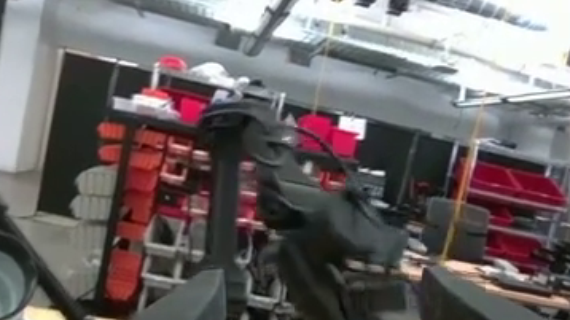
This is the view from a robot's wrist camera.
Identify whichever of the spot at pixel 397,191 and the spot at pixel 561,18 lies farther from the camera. Probably the spot at pixel 397,191.
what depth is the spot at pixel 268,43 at About 5.31 m from the camera.
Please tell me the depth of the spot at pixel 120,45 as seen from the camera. Approximately 5.11 m.
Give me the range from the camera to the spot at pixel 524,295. 2.62 m.
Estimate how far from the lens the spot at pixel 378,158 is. It's 5.30 m away.
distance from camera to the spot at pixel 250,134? Roughly 0.69 m from the viewpoint.
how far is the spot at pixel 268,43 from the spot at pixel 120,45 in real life The distance is about 1.47 m.
